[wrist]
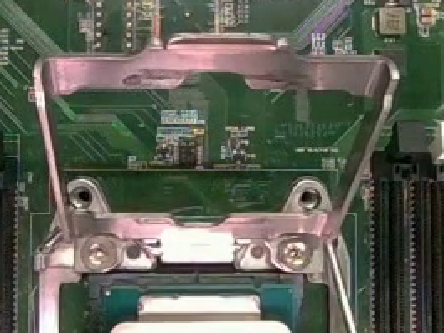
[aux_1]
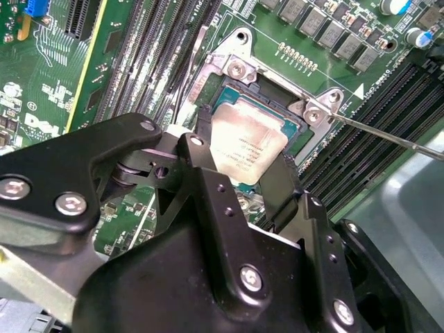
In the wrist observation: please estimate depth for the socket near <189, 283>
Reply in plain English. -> The camera depth at the socket near <189, 283> is 6.3 inches.
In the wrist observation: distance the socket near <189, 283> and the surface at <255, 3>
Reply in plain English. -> The 3D distance between the socket near <189, 283> and the surface at <255, 3> comes to 2.8 inches.
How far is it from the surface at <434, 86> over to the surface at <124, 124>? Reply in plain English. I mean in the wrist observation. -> The vector from the surface at <434, 86> to the surface at <124, 124> has a length of 3.1 inches.
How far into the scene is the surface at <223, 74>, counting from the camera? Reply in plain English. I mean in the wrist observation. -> From the lens, the surface at <223, 74> is about 6.6 inches away.
